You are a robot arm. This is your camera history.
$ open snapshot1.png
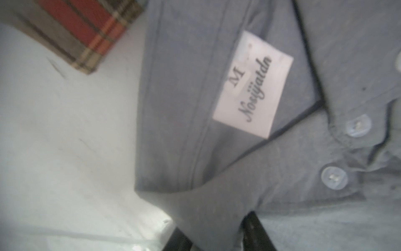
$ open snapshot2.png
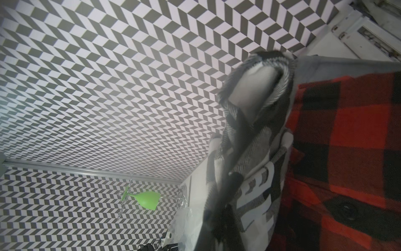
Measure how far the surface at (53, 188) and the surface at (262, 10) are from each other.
1.110 m
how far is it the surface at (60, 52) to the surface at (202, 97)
0.361 m
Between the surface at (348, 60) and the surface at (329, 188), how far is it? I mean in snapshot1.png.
0.072 m
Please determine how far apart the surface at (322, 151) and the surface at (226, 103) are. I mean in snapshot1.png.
0.066 m
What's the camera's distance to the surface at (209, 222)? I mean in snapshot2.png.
0.072 m
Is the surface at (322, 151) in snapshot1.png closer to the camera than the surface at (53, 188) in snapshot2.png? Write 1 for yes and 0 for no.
1
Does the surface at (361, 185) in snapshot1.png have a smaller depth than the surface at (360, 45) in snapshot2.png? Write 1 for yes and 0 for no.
1
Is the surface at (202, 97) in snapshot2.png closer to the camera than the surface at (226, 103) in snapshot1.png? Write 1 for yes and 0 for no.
0
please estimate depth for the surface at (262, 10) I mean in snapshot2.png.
0.273 m
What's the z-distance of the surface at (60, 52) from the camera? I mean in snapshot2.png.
0.327 m
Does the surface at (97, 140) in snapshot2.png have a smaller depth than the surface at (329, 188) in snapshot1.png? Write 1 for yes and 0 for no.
0
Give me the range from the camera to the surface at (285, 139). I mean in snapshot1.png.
0.086 m
